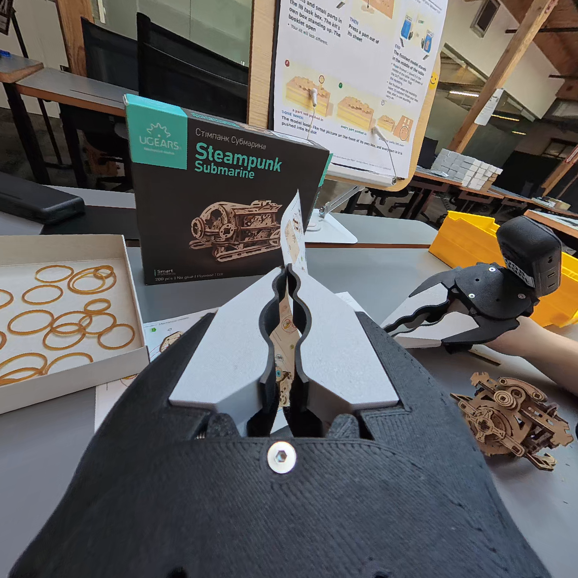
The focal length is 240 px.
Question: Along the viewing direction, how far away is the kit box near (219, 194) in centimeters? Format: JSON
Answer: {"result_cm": 24.0}

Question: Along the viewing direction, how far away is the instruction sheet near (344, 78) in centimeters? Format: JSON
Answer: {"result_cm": 34.7}

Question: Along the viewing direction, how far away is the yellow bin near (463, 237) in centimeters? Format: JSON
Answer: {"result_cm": 53.8}

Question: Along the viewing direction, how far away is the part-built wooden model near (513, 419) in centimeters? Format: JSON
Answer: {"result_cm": 20.9}

